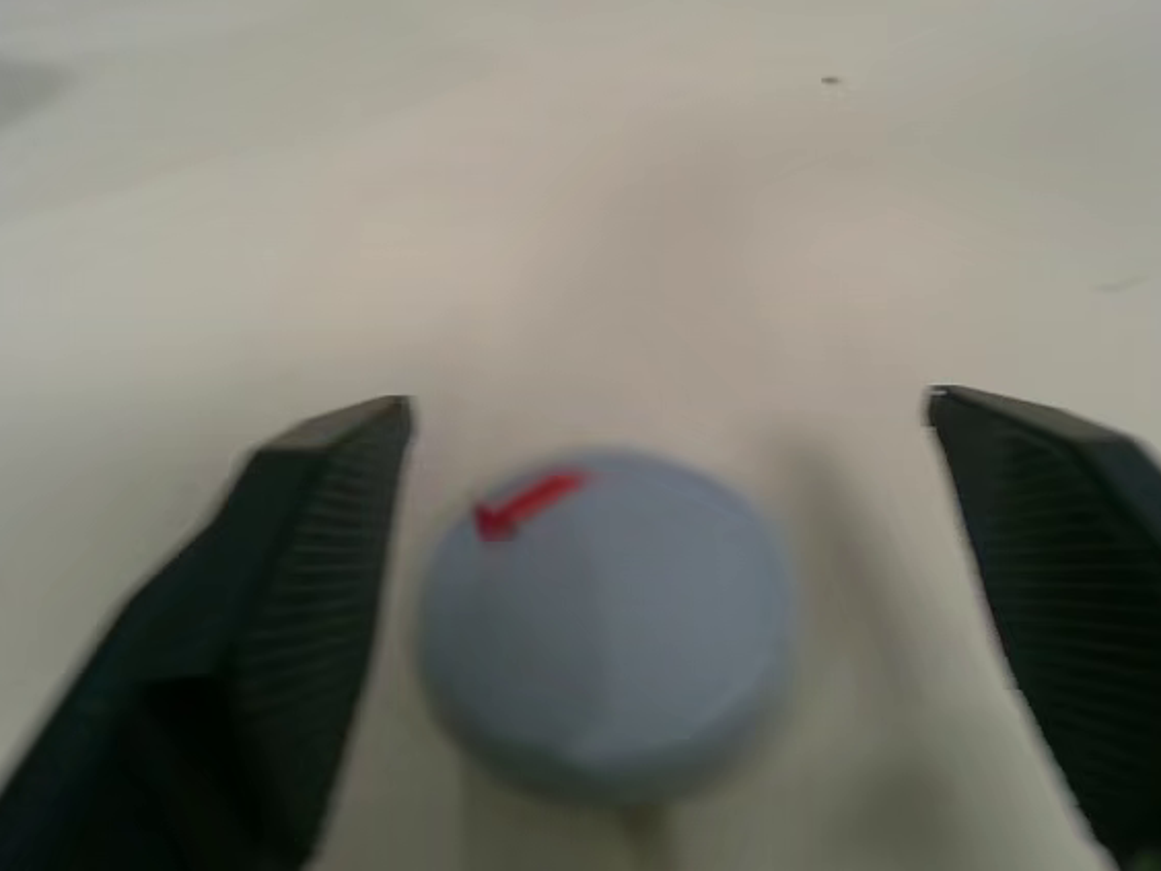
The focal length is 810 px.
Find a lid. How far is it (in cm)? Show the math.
Location: (606, 620)
Edges: (418, 610), (791, 644)
Apparent span = √((791 − 418)² + (644 − 610)²) = 375 px
Physical span ≈ 4.4 cm
Depth = focal length × physical span / apparent span = 810 × 4.4 / 375 = 9.5 cm
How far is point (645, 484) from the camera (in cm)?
10.5
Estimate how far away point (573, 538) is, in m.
0.098
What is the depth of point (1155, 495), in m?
0.068
